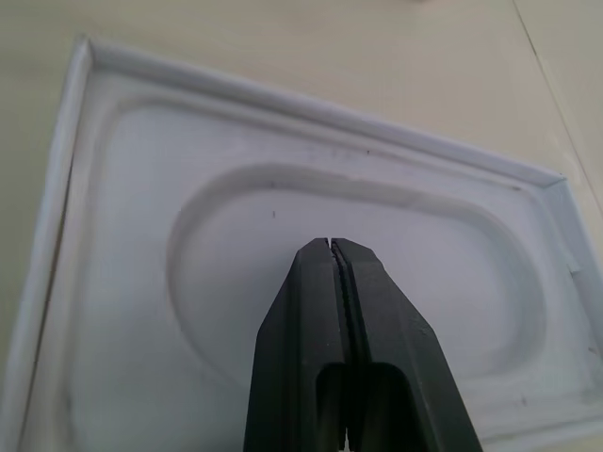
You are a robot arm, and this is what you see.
Does the surface at (102,67) fall at a range of less than 2 in from the camera?
Answer: nope
Range to the surface at (222,300)? No need to be exact.
Answer: It's about 3 in away.
Give the depth of the surface at (557,252) relative to the camera. No need to be exact.
Answer: 6 in or so.
